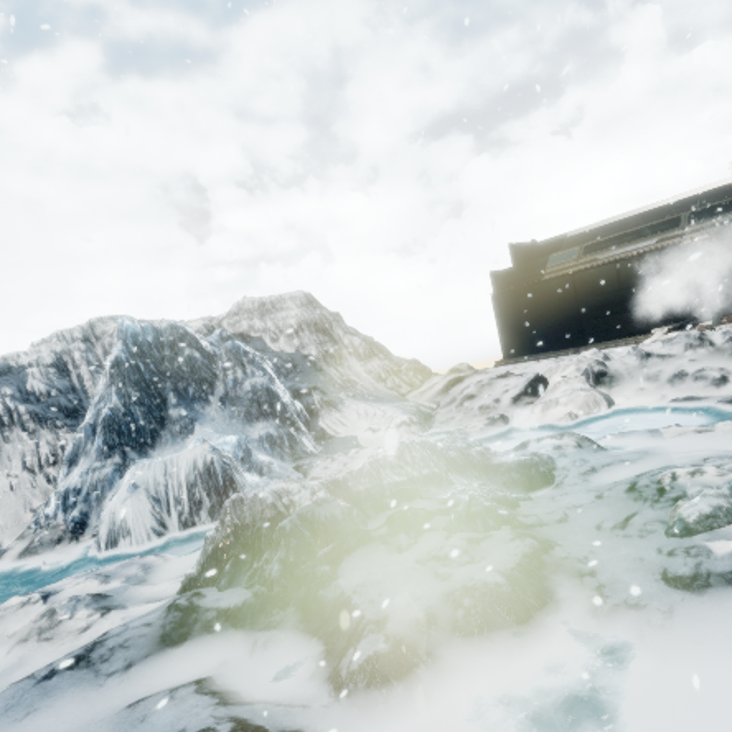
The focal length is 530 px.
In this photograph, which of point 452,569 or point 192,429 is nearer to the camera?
point 452,569

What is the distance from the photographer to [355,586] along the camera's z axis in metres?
5.00

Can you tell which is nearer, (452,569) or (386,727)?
(386,727)

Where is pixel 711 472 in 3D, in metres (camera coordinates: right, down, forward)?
(4.02, 1.24, 5.70)

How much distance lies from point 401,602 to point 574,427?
26.8ft

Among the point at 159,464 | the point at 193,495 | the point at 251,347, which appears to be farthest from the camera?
the point at 251,347

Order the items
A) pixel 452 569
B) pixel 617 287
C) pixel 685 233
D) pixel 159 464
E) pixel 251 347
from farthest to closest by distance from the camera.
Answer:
1. pixel 251 347
2. pixel 617 287
3. pixel 685 233
4. pixel 159 464
5. pixel 452 569

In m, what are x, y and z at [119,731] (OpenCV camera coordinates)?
(-1.89, 2.84, 4.04)

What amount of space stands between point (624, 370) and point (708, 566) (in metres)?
9.93

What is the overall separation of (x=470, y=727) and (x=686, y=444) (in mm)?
6457

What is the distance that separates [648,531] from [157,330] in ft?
54.9

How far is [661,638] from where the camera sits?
3.56 meters

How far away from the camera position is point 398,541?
5.63 meters

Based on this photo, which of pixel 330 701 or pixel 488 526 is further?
pixel 488 526

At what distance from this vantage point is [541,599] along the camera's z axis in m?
4.27

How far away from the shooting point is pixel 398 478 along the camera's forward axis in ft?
22.5

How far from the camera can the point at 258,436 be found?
47.2ft

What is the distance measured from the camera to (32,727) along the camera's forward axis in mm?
4525

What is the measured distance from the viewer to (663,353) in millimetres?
12719

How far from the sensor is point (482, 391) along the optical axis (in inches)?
602

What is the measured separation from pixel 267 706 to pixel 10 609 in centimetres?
527

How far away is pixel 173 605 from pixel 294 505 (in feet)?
5.47

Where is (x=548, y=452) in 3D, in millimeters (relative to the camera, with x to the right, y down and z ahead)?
(3076, 1478, 8522)
